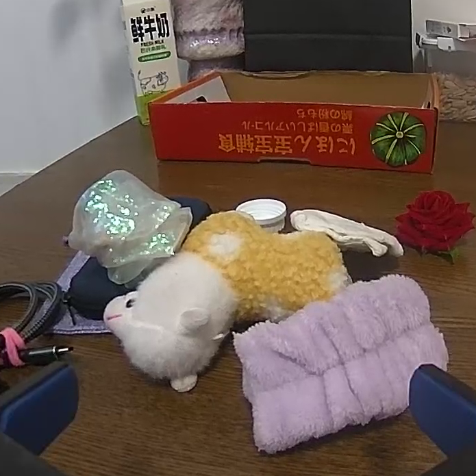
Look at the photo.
Does the purple cloth seen at 321,370 measure less than 1 inch in width? Yes or no? No
camera fixed. does the orange cardboard box seen at 352,120 move left or right to get centred horizontally? Left
Suppose the orange cardboard box seen at 352,120 doesn't move. Would the purple cloth seen at 321,370 have to travel farther from the camera or closer to the camera to reach it? Farther
quick one: in the image, would the purple cloth seen at 321,370 go down or up to get to the orange cardboard box seen at 352,120? Up
In which direction, left or right, would the purple cloth seen at 321,370 need to slide to be horizontally centred in this wrist-camera image? Left
